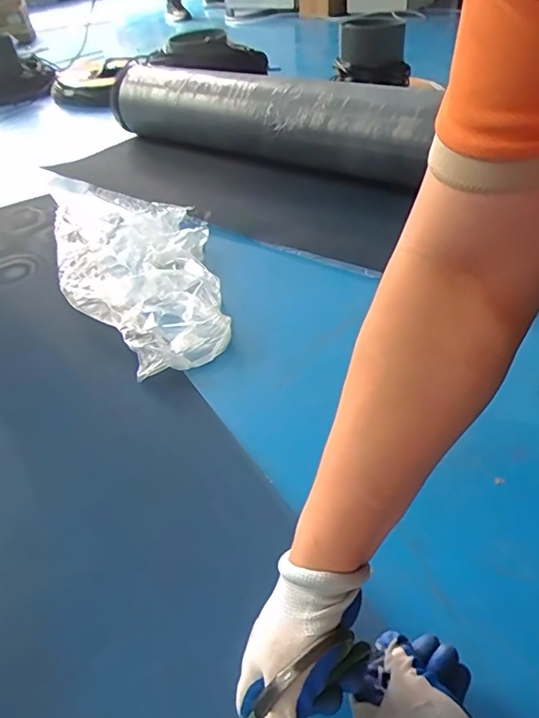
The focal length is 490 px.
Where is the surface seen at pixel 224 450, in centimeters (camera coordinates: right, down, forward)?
(-6.1, 12.3, 66.2)

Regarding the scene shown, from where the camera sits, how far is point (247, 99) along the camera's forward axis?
1194 millimetres

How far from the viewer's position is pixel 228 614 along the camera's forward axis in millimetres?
712

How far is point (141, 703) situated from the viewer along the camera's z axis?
2.213ft

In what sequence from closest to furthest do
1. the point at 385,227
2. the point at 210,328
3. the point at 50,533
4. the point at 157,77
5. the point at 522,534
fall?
the point at 522,534 < the point at 50,533 < the point at 210,328 < the point at 385,227 < the point at 157,77

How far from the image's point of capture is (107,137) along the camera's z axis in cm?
204.2

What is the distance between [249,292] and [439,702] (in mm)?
642

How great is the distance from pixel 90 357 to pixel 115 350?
1.75 inches

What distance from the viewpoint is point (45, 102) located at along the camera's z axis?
1855mm

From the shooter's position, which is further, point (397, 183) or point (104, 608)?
point (397, 183)

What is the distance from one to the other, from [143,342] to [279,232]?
1.618 feet

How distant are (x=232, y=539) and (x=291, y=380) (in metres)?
0.244

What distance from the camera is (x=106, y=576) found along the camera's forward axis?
66.3cm

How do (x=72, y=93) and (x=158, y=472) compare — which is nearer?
(x=158, y=472)

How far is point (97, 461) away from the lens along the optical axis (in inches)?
26.63

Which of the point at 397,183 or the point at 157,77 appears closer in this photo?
the point at 397,183

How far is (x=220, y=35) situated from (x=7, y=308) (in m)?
1.253

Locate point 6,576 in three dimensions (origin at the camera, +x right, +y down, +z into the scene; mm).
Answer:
(-328, 271, 614)

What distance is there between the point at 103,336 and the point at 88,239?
1.082ft

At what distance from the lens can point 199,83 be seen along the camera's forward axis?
128.3 cm

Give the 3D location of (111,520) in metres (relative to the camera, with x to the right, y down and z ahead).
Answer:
(-0.210, 0.214, 0.654)

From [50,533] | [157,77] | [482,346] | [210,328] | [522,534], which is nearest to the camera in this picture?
[482,346]

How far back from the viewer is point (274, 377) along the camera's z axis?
27.83 inches
